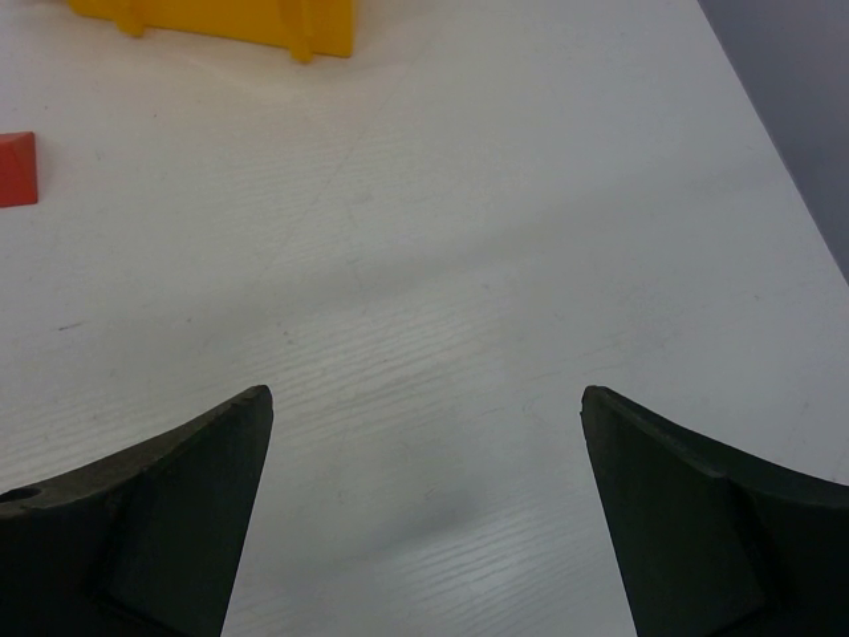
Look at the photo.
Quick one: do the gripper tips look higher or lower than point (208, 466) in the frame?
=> Higher
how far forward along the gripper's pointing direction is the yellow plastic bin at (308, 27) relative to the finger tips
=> Around 0.198 metres
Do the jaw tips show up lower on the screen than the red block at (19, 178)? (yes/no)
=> Yes
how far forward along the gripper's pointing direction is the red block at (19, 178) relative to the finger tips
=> Around 0.124 metres
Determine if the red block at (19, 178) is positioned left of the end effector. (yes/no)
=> Yes
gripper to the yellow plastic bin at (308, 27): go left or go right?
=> Left
